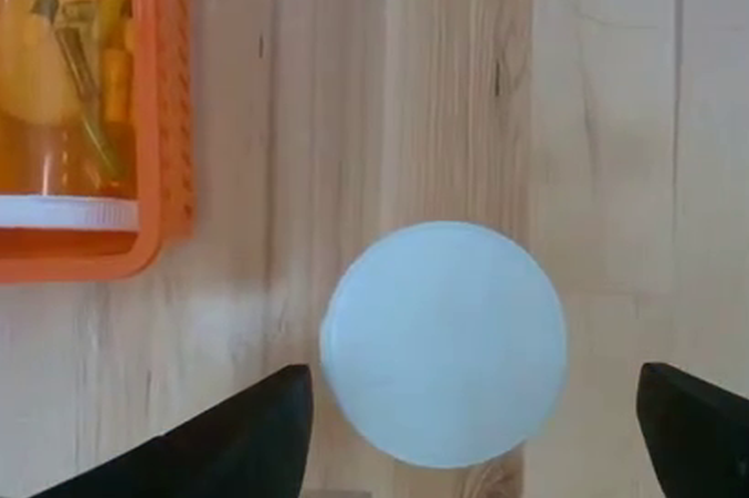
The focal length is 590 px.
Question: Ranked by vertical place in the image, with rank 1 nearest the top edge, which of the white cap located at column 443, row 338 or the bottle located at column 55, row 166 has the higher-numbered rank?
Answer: the white cap

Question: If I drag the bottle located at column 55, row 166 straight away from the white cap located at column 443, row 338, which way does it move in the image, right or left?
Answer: left

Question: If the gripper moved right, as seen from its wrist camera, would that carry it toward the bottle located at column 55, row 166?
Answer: no

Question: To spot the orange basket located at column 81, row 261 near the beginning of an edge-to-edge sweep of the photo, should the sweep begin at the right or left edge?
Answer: left

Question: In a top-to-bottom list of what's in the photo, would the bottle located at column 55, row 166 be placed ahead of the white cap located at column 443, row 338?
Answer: yes

